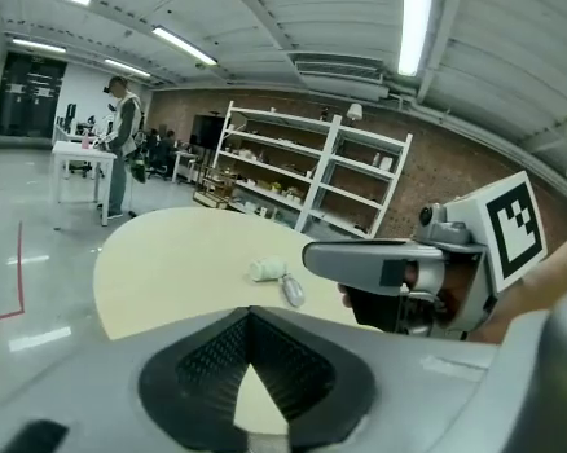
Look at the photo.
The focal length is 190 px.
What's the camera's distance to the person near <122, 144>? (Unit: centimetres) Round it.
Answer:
I'd say 143 cm.
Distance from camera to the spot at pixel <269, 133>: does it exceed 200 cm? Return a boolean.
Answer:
True
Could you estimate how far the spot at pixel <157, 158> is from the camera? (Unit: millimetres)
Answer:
3528 mm.
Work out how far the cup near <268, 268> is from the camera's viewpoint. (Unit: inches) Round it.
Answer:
About 22 in.
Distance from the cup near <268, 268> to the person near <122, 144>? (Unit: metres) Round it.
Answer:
About 2.01 m apart.
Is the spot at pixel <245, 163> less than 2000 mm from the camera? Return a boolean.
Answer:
False
